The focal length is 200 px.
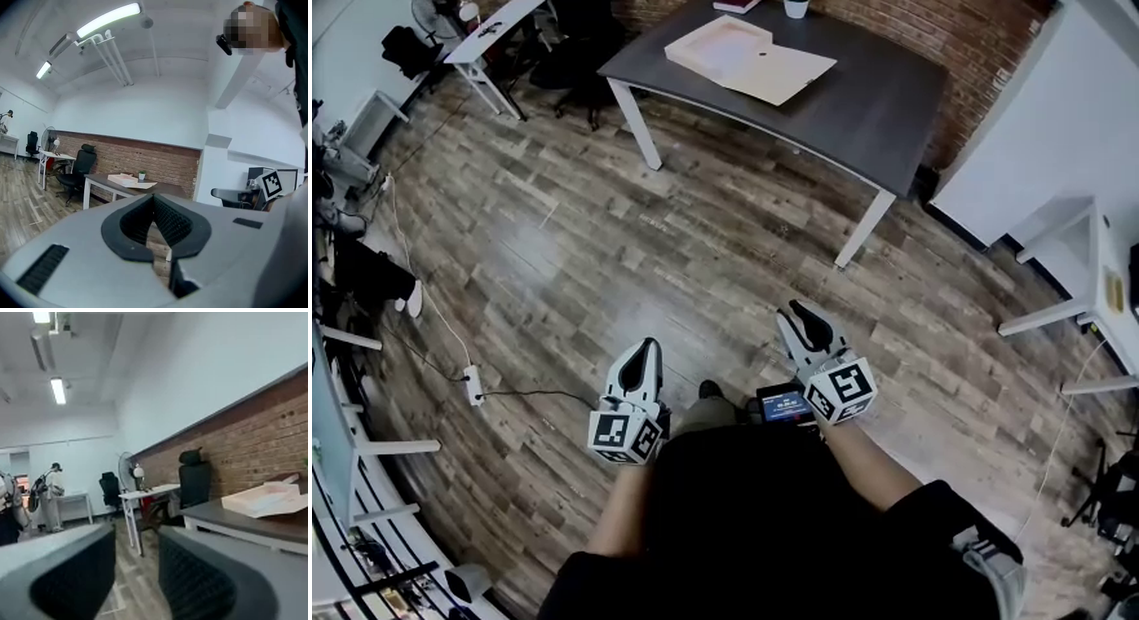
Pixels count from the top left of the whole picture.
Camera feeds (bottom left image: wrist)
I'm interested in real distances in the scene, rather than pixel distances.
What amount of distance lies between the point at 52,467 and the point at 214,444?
12.927 ft

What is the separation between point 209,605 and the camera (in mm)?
75

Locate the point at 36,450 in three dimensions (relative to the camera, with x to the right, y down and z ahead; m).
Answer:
(-2.916, -0.331, 4.630)

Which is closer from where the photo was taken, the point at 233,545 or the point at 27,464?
the point at 233,545

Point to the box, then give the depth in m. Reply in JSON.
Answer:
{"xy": [285, 496], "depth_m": 0.946}

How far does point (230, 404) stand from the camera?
1.602m

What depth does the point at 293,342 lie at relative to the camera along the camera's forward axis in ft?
3.115

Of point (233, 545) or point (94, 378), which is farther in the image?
point (94, 378)

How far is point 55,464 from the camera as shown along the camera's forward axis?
461.1cm

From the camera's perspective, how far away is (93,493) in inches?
198.80

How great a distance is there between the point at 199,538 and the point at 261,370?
4.968ft

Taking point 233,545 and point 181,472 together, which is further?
point 181,472

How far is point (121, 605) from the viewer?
5.019ft

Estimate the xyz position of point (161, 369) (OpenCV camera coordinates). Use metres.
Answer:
(0.121, -1.309, 2.555)

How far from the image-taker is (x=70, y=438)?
4.912 metres

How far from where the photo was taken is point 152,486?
4.219 meters

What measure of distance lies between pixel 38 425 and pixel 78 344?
10.205 ft

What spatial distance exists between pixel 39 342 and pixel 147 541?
315.0 centimetres
